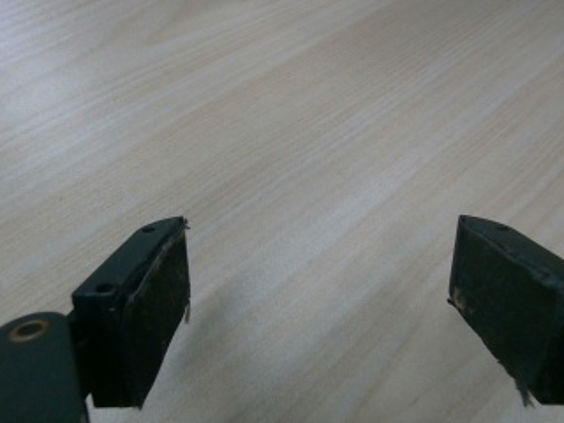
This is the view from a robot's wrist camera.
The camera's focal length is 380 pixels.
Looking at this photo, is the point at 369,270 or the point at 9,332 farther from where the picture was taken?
Looks like the point at 369,270.
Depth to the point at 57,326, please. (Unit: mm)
61 mm, roughly.
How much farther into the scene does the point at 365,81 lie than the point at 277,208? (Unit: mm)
Roughly 35 mm farther from the camera.
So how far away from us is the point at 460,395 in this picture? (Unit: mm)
The point at 460,395 sits about 104 mm away.
